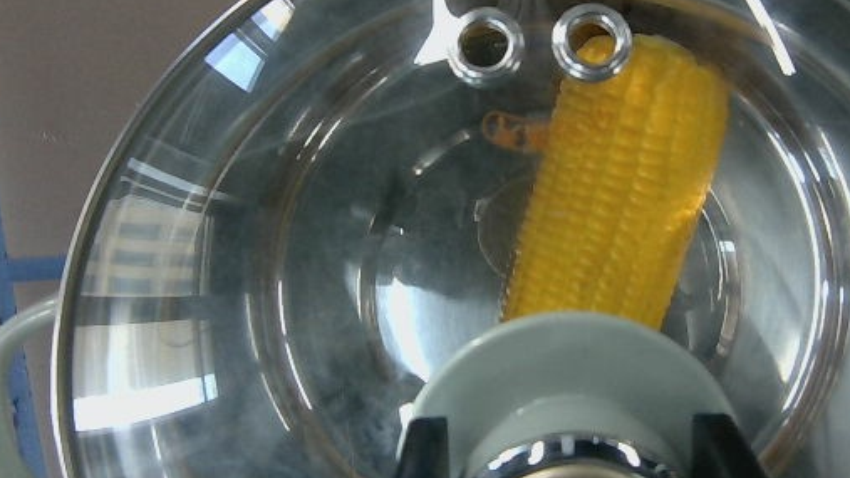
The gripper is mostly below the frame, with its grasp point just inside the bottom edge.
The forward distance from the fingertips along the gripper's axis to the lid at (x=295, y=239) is 4 in.
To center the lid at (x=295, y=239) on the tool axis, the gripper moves 3 in left and 1 in up.
